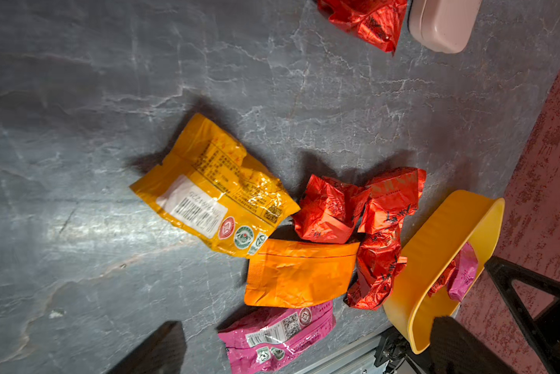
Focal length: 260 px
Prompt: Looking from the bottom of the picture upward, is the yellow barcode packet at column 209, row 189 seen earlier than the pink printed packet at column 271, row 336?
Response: No.

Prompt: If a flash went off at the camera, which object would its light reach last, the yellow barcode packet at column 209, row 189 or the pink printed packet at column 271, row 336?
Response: The pink printed packet.

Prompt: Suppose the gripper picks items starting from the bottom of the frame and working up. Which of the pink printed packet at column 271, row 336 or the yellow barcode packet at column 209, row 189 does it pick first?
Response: The pink printed packet.

